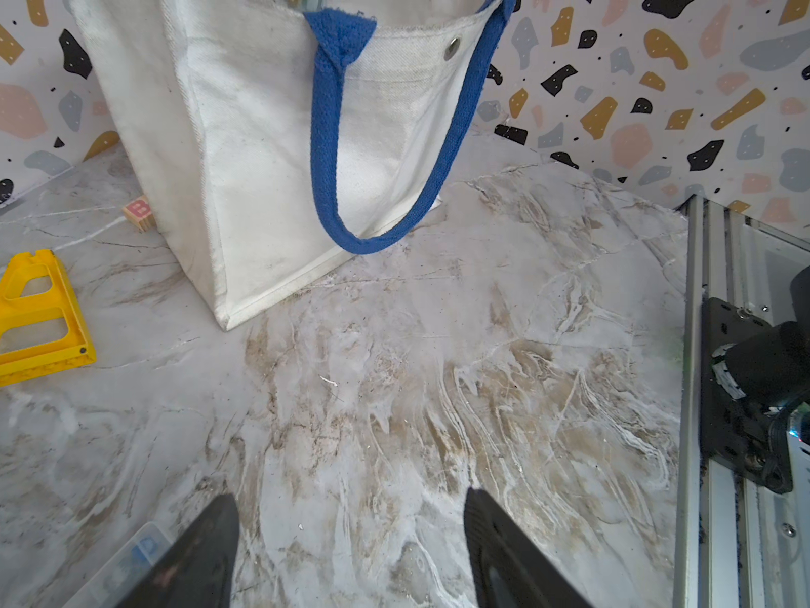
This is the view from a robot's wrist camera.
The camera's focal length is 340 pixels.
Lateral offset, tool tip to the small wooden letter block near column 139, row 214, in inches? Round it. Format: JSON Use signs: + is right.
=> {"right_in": -9}
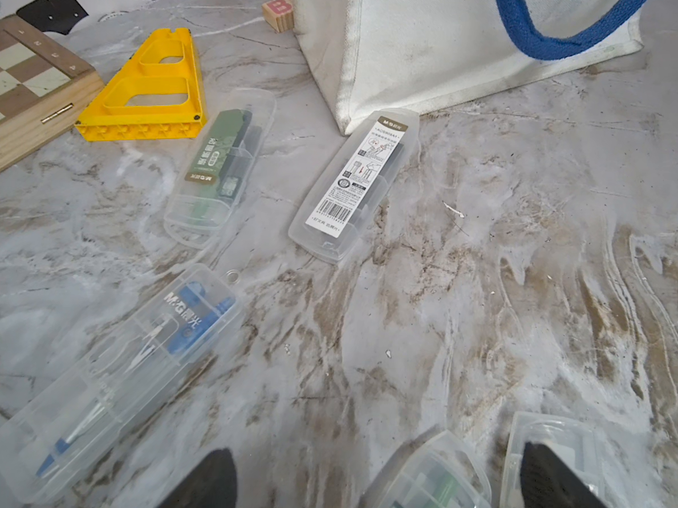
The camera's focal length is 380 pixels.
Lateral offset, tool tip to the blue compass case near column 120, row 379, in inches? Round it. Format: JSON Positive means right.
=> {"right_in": -5}
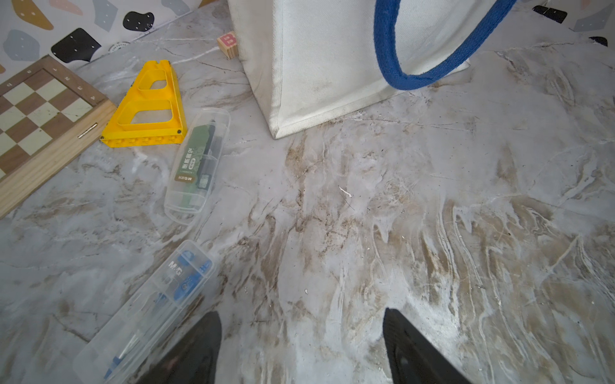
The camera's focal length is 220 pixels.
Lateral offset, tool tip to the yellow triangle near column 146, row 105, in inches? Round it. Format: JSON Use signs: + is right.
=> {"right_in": -8}
